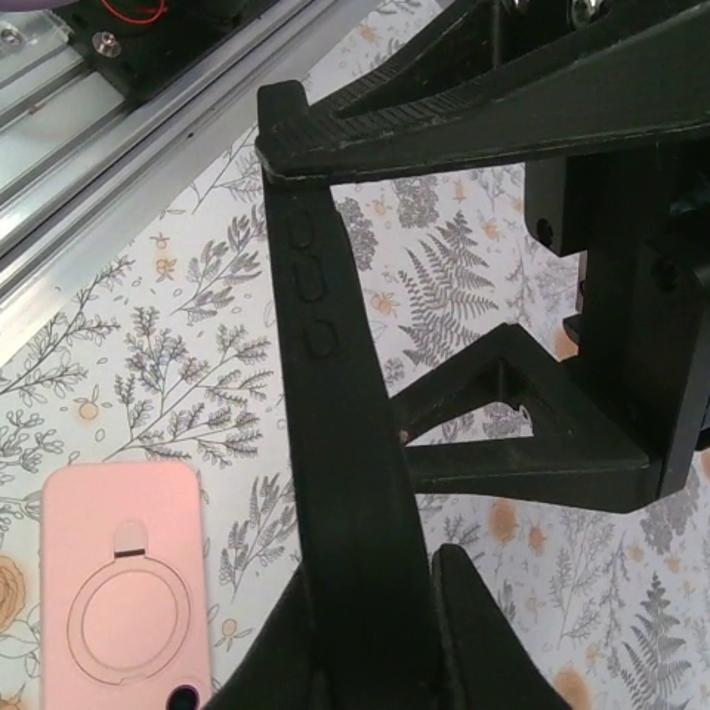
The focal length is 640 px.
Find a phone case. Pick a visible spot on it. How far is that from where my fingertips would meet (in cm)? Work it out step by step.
Where the fingertips would meet: at (395, 586), depth ≈ 9.5 cm
Phone case: at (124, 635), depth ≈ 29.8 cm
Forward = object depth − fingertip depth = 29.8 − 9.5 = 20.3 cm
Right of the fingertips ≈ -12.4 cm
Down from the fingertips ≈ 9.6 cm
Straight-line distance = √(forward² + right² + down²) = √(20.3² + (-12.4)² + 9.6²) = 25.7 cm
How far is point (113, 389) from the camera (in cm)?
33.6
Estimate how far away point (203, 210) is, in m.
0.40
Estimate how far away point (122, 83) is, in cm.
37.6
